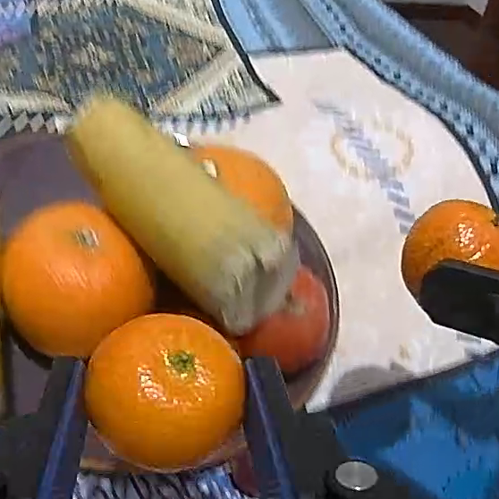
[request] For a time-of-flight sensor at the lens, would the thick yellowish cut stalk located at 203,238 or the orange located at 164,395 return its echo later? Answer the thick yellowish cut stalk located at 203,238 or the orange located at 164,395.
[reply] the thick yellowish cut stalk
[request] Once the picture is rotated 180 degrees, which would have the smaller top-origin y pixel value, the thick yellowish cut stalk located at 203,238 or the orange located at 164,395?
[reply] the orange
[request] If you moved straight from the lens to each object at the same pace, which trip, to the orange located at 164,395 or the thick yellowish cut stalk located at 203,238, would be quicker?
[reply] the orange
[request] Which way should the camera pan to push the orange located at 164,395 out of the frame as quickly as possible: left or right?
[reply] right
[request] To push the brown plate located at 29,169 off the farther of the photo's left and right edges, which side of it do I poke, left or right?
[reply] left
